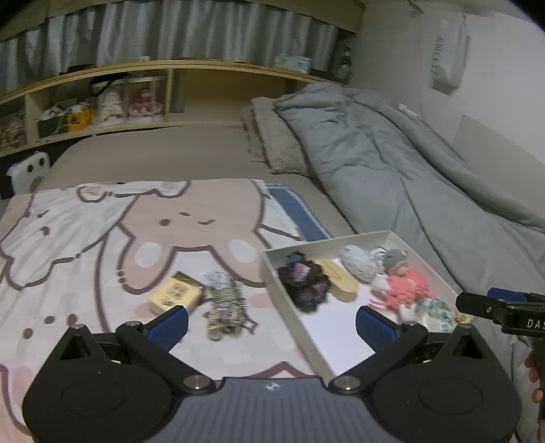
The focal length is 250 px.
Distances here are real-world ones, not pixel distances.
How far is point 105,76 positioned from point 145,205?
31.46 inches

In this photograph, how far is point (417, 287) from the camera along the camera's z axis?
1.326 ft

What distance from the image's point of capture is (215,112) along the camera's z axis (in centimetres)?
116.7

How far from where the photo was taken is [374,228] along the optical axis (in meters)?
0.563

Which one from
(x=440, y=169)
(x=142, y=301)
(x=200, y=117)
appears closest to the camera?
(x=142, y=301)

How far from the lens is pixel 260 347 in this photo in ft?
1.066

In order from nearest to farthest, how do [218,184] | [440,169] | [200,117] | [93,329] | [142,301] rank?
[93,329] < [142,301] < [218,184] < [440,169] < [200,117]

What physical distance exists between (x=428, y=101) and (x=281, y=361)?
1191 mm

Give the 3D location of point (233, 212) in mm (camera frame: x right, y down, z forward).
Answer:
(-83, -80, 540)

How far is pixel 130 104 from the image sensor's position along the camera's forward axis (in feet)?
2.909

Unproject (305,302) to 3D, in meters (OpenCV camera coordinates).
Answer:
(0.049, 0.078, 0.368)

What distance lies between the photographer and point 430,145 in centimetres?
67.0

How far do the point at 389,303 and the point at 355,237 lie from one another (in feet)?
0.498

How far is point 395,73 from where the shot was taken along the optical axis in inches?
37.47

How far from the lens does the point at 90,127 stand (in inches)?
32.53

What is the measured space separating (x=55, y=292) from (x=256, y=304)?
333 millimetres

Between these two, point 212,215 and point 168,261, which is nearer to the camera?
point 168,261

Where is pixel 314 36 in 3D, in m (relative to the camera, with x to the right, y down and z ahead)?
(0.245, -1.236, 1.073)

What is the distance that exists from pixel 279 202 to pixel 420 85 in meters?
0.966

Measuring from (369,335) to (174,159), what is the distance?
78.9cm

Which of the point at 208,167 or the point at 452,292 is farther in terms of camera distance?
the point at 208,167

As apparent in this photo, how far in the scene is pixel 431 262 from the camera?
0.456 m

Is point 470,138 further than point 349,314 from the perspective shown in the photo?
Yes
